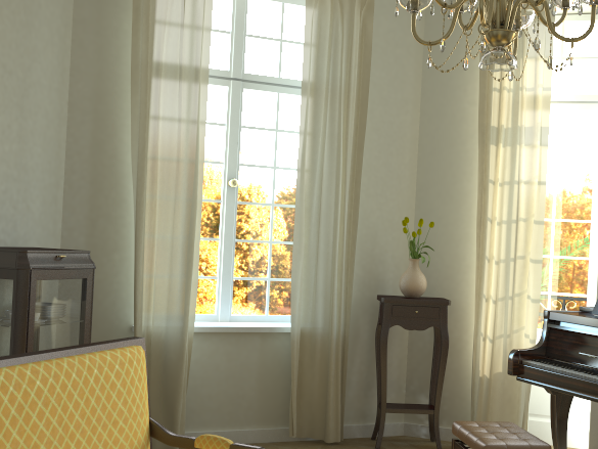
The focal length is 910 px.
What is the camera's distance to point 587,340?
5.22 metres

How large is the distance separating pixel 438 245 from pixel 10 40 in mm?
3437

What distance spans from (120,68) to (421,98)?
2.36 metres

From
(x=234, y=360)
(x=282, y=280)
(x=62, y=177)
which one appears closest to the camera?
(x=62, y=177)

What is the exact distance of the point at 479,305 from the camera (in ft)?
22.4

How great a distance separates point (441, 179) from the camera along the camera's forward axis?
711cm

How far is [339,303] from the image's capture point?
22.1ft

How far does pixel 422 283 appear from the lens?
674 centimetres

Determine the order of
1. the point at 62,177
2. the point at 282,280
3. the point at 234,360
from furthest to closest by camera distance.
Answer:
1. the point at 282,280
2. the point at 234,360
3. the point at 62,177

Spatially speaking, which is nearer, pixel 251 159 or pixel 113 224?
pixel 113 224

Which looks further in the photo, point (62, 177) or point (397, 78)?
point (397, 78)

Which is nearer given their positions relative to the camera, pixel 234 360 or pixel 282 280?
pixel 234 360

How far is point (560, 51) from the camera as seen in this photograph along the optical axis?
7.08 metres

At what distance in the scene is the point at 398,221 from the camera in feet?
23.4

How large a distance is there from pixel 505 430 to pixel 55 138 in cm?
344

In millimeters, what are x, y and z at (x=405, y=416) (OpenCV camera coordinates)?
(847, 1530, 7156)

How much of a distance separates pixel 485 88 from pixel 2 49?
341 cm

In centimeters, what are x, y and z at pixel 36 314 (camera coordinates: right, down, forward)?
(-146, 50, 515)

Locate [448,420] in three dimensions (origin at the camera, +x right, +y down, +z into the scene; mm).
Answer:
(1169, 1537, 7016)

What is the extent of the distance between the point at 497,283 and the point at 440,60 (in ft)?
6.02

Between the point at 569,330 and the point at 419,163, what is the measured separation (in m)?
2.24

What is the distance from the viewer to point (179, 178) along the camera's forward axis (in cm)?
626

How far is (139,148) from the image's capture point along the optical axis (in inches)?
242
